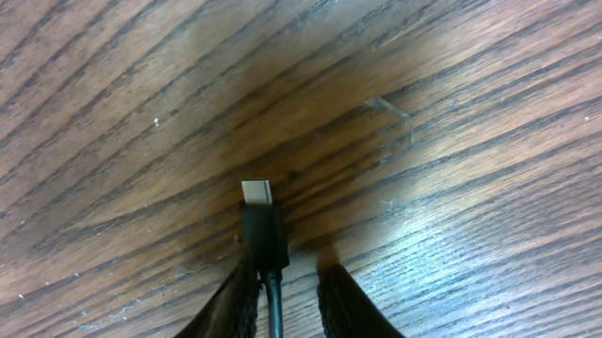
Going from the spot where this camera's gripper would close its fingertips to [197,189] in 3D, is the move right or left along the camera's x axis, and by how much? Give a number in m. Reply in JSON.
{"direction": "left", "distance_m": 0.029}

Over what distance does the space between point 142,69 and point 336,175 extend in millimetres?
59

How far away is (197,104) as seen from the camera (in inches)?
3.21

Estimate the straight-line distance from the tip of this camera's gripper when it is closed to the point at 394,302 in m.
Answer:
0.033

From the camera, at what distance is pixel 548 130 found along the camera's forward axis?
80mm

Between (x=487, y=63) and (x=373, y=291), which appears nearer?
(x=487, y=63)

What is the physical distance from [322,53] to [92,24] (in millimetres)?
59

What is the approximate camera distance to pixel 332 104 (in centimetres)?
8.0

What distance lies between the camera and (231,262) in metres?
0.097

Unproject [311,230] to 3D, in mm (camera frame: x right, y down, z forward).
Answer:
(4, 19, 92)

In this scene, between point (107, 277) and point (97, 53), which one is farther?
point (107, 277)

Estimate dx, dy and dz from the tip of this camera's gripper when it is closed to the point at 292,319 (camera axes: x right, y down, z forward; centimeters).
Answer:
(-0.2, 1.7, 0.8)

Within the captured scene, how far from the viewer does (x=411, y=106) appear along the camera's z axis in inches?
3.12

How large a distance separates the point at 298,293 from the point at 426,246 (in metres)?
0.043

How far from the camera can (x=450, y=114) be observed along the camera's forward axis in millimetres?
79

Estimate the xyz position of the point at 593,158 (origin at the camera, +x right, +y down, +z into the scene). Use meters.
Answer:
(0.079, -0.003, 0.081)

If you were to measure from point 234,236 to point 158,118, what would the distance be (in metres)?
0.041

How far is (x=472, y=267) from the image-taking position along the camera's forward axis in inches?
3.68

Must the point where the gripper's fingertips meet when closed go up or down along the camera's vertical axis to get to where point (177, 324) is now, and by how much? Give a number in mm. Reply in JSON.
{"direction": "down", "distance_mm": 20}

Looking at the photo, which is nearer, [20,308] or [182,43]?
[182,43]

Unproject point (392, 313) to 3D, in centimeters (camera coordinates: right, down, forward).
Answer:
(3.1, 4.8, 10.0)

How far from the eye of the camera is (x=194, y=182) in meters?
0.089

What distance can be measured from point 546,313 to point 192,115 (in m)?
0.126

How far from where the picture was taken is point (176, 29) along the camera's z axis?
0.249ft
